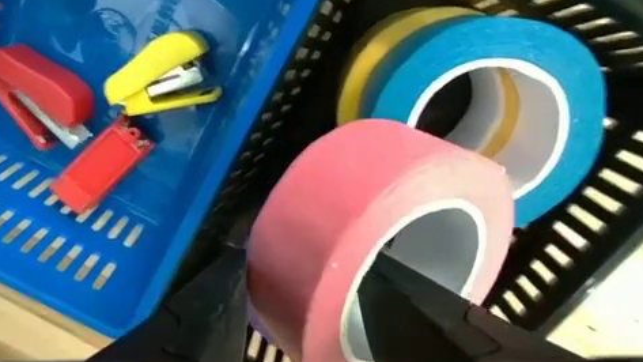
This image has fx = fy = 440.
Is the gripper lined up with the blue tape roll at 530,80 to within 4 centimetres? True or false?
False
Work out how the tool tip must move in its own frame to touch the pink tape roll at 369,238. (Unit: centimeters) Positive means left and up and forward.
[-0.8, +1.8, -2.2]
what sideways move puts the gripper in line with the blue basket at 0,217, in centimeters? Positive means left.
+11.0
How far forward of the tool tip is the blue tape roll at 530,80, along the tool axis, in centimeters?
1.9
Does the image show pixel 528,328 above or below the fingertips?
Below
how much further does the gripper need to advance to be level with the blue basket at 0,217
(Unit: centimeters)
5.1
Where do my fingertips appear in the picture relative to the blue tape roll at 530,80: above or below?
Below
